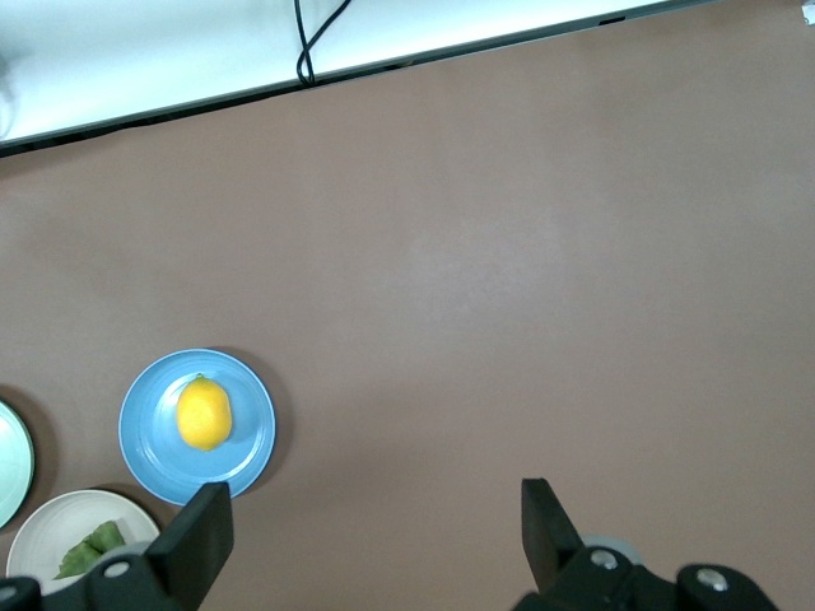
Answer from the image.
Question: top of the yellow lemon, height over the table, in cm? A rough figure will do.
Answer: Roughly 7 centimeters

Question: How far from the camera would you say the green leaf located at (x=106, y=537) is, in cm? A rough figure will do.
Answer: Roughly 62 centimeters

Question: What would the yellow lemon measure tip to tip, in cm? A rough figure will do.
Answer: Roughly 9 centimeters

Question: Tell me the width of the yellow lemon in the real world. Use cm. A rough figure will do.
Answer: Roughly 6 centimeters

